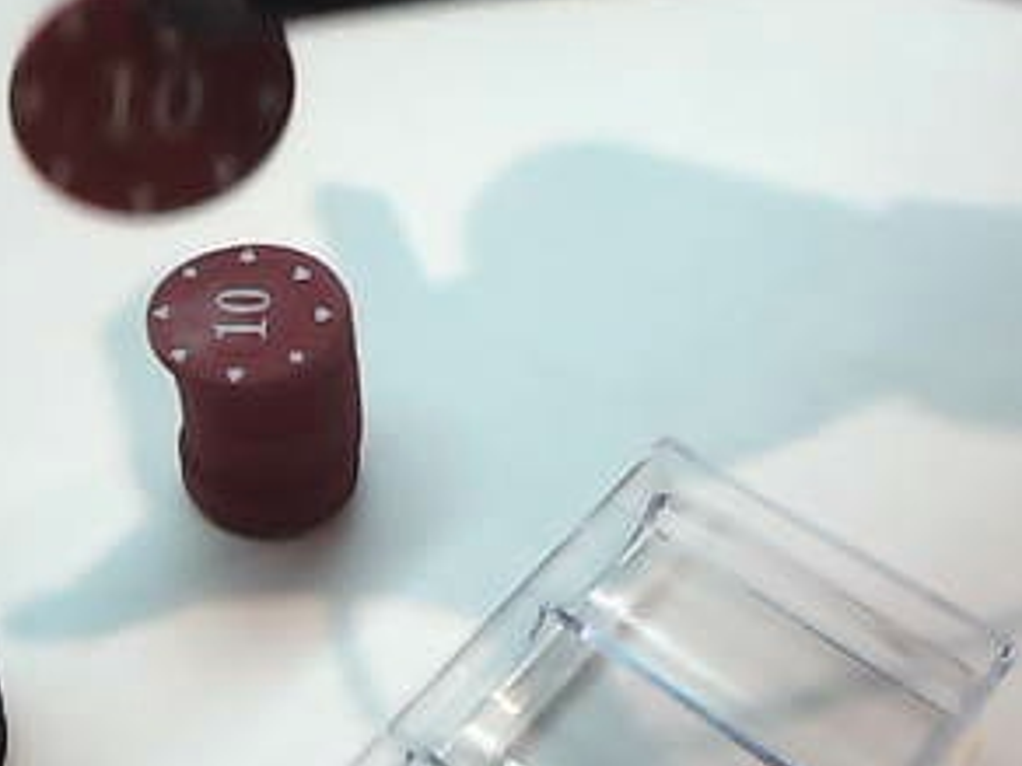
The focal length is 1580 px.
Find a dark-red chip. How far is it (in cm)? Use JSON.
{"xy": [138, 113], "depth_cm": 21.0}
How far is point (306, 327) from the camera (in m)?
0.31
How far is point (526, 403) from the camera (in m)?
0.36
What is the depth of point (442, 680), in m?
0.31
